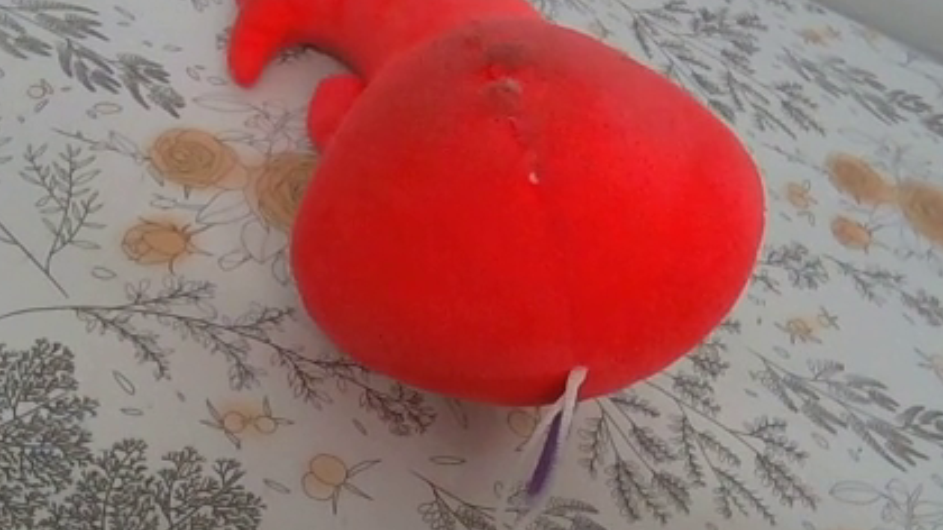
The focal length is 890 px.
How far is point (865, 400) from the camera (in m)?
0.328
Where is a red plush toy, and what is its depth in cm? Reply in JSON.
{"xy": [501, 212], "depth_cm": 20.5}
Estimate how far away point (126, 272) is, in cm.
27.3
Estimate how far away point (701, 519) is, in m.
0.282
